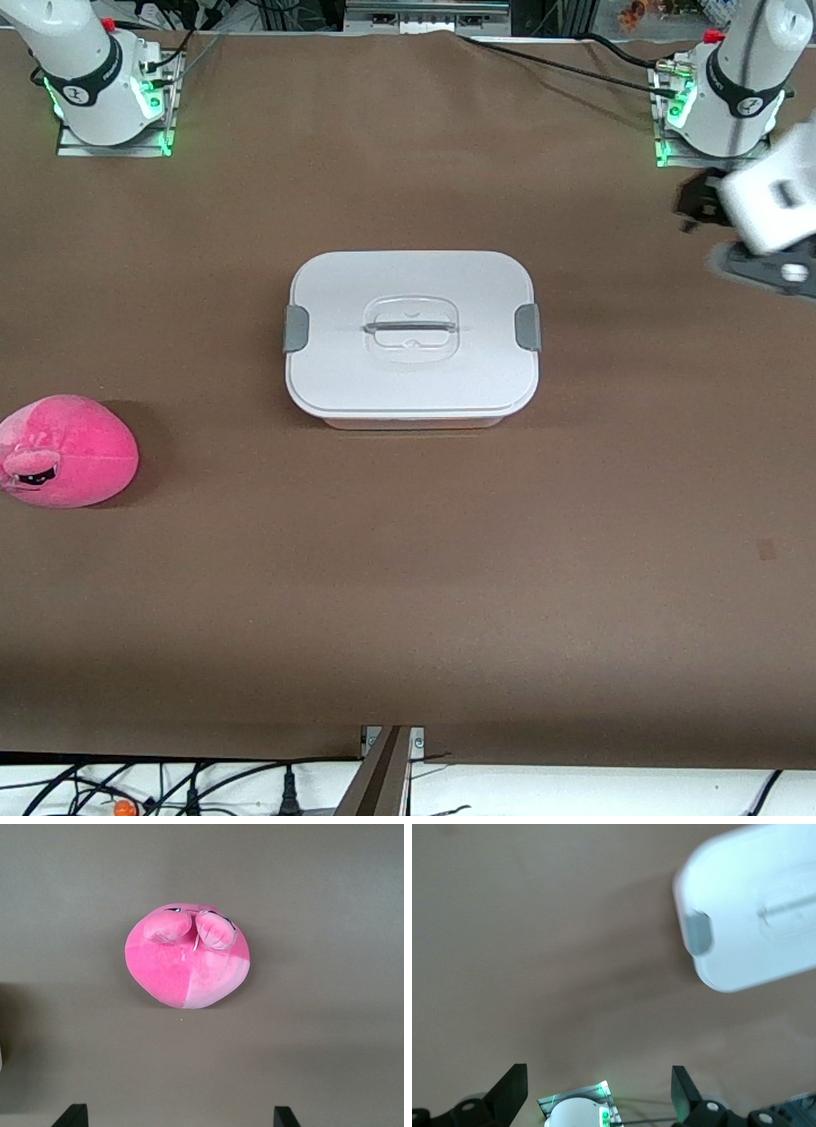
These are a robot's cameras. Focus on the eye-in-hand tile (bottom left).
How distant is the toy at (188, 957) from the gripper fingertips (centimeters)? about 27.1 cm
